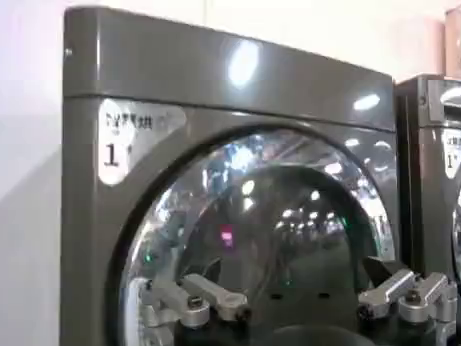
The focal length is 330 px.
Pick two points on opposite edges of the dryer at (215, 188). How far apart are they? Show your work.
Actual size ≈ 63.0 cm
Edges: (62, 187), (397, 191)
Size in the image = sqrt((397 - 62)^2 + (191 - 187)^2) = 335 px
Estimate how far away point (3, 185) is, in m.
1.07
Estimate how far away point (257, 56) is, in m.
0.59
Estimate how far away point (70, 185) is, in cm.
47.1
